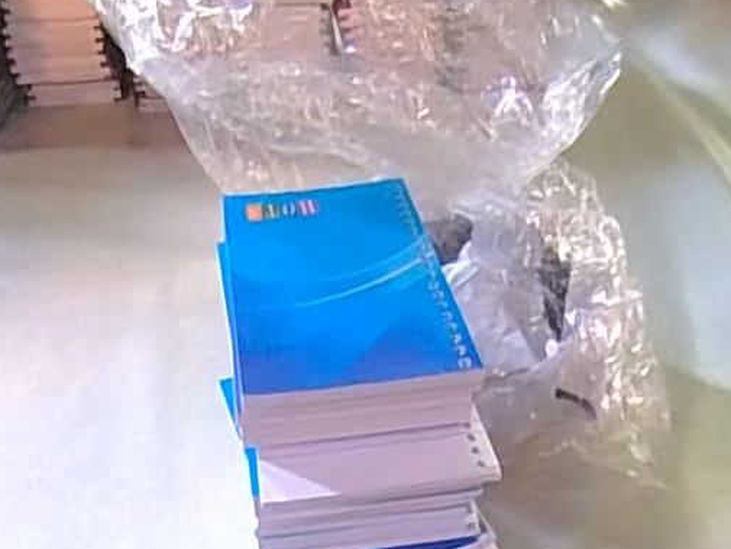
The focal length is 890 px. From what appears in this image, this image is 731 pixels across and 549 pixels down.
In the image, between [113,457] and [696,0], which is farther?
[696,0]

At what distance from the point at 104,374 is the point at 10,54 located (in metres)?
0.383

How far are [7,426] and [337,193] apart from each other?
10.88 inches

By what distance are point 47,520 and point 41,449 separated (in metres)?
0.057

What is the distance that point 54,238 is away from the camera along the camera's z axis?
0.691 metres

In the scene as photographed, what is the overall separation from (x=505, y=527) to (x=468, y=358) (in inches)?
7.63

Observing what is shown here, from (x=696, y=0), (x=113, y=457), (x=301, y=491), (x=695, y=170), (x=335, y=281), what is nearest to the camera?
(x=301, y=491)

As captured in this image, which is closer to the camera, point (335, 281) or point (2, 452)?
point (335, 281)

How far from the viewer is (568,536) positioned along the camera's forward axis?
45.7 centimetres

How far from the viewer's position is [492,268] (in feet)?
1.566

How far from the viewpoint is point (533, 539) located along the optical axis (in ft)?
1.502

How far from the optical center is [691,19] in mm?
1002

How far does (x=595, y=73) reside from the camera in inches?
16.64

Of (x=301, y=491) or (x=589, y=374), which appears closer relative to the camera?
(x=301, y=491)

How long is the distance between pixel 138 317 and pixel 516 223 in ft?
0.897

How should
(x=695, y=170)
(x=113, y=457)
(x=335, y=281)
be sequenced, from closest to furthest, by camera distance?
(x=335, y=281) < (x=113, y=457) < (x=695, y=170)

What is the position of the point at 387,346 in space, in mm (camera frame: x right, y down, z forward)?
(8, 25, 310)

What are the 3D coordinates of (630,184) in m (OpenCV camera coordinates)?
(0.208, -0.070, 0.707)

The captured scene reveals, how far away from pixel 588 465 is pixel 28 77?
61.1 cm

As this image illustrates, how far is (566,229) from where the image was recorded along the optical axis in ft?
1.490

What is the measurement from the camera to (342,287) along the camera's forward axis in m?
0.339

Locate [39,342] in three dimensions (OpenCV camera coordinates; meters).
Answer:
(-0.217, 0.045, 0.590)

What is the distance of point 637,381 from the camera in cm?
48.3
